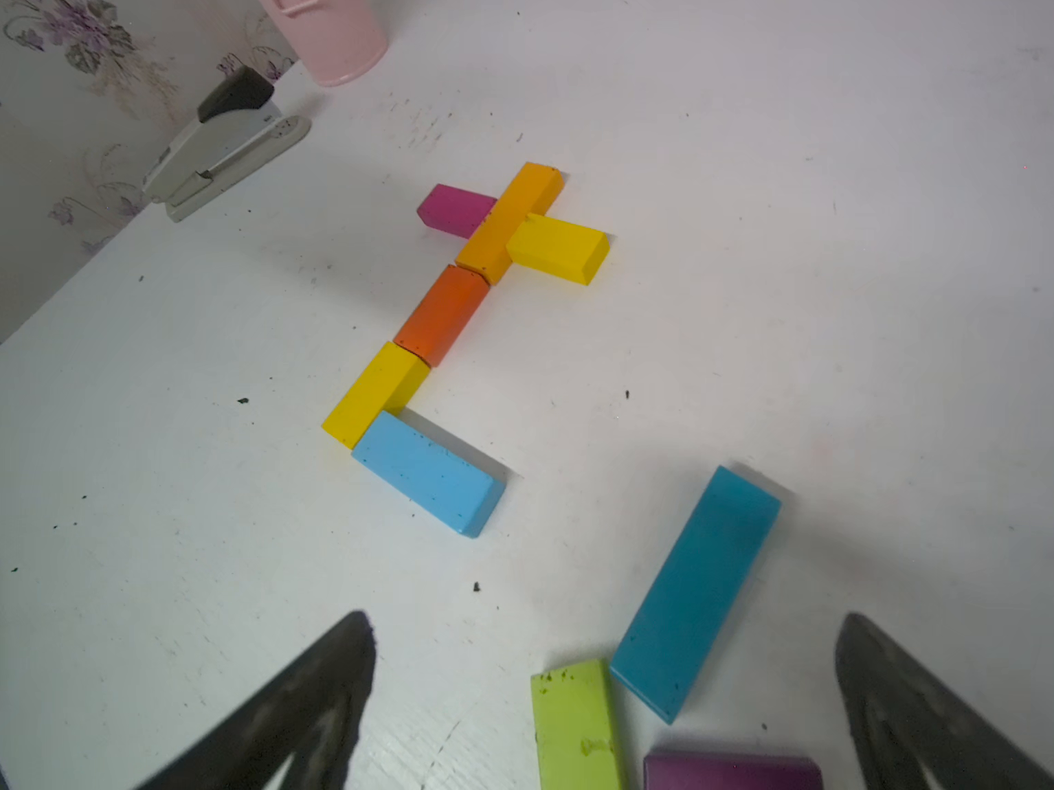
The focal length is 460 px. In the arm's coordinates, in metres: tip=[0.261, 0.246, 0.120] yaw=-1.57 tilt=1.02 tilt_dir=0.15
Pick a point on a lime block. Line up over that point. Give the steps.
Lime block: pixel (574, 722)
Going straight down, the gripper lands at: (657, 653)
Offset right in the image ≈ -0.032 m
Offset up in the image ≈ -0.021 m
Image right, in the arm's axes = (cos(yaw), sin(yaw)) = (cos(-1.57), sin(-1.57)) = (0.001, -1.000)
Image up, in the arm's axes = (-sin(yaw), cos(yaw)) = (1.000, 0.001)
Move = offset right × image right + offset up × image up = -0.032 × (0.001, -1.000) + (-0.021) × (1.000, 0.001) = (-0.021, 0.032) m
Goal = tip + move = (0.261, 0.246) + (-0.021, 0.032) = (0.240, 0.278) m
Length of the move = √((-0.021)² + 0.032²) = 0.038 m
Lined up before moving (within 0.02 m)? 0.038 ≥ 0.02, so no
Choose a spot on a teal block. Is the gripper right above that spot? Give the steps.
Teal block: pixel (699, 587)
Going straight down, the gripper lands at: (657, 653)
Offset right in the image ≈ 0.018 m
Offset up in the image ≈ 0.022 m
Image right, in the arm's axes = (cos(yaw), sin(yaw)) = (cos(-1.57), sin(-1.57)) = (0.001, -1.000)
Image up, in the arm's axes = (-sin(yaw), cos(yaw)) = (1.000, 0.001)
Move = offset right × image right + offset up × image up = 0.018 × (0.001, -1.000) + 0.022 × (1.000, 0.001) = (0.022, -0.018) m
Goal = tip + move = (0.261, 0.246) + (0.022, -0.018) = (0.283, 0.228) m
Length of the move = √(0.022² + (-0.018)²) = 0.028 m
Lined up (within 0.02 m)? 0.028 ≥ 0.02, so no
